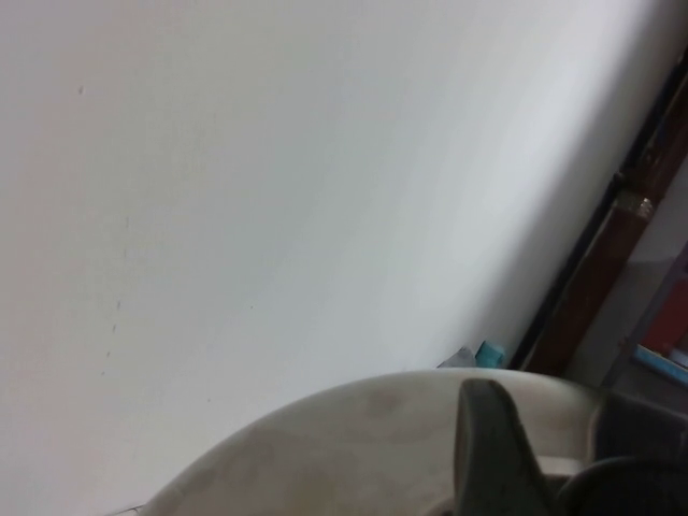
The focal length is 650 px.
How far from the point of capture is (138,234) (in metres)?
0.438

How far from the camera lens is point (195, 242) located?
0.486m

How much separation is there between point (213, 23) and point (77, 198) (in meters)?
0.133

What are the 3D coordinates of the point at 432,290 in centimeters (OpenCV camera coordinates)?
(14.1, 3.6, 98.6)

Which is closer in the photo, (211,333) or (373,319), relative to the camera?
(211,333)

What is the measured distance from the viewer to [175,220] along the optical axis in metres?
0.457

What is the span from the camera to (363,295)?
0.784m

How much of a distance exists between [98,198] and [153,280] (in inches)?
3.68

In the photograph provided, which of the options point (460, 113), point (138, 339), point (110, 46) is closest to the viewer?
point (110, 46)

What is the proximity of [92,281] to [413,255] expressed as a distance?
1.609 feet

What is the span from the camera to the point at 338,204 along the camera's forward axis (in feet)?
2.038

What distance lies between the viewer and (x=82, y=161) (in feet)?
1.228

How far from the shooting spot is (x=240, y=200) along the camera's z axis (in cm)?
50.0

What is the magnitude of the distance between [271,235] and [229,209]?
0.070m

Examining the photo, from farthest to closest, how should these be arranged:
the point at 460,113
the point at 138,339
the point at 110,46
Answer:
the point at 460,113, the point at 138,339, the point at 110,46

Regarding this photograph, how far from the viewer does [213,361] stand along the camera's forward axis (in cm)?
59.1

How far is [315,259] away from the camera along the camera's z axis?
2.106ft

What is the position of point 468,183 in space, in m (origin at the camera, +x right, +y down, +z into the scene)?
(0.172, -0.112, 0.873)

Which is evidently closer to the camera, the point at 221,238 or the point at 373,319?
the point at 221,238

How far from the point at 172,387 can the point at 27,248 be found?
0.220m

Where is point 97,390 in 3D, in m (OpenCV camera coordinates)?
(-0.181, 0.093, 0.489)

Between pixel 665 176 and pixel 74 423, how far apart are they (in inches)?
68.88

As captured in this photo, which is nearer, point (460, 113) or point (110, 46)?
point (110, 46)
